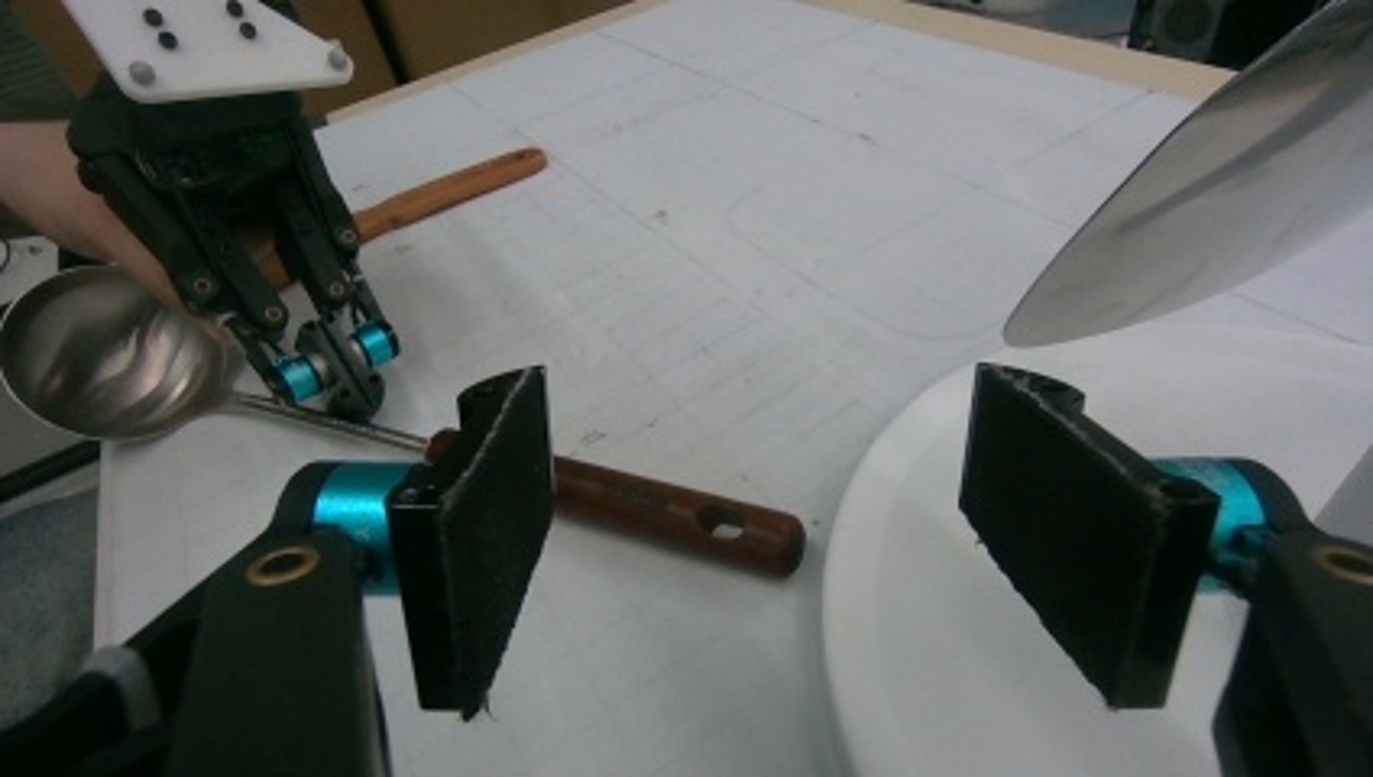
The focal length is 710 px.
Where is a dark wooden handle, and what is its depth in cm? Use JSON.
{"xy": [746, 535], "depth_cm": 19.5}
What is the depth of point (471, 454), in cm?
7.6
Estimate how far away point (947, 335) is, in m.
0.253
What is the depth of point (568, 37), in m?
0.621
